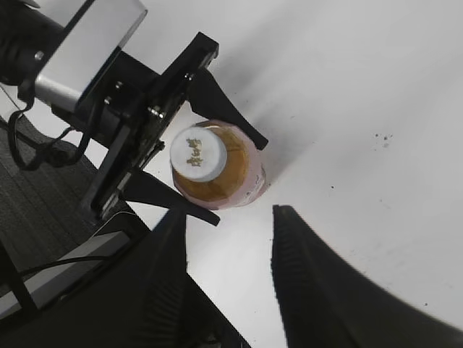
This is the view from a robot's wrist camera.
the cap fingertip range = 8 centimetres.
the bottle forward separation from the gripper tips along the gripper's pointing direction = 8 centimetres.
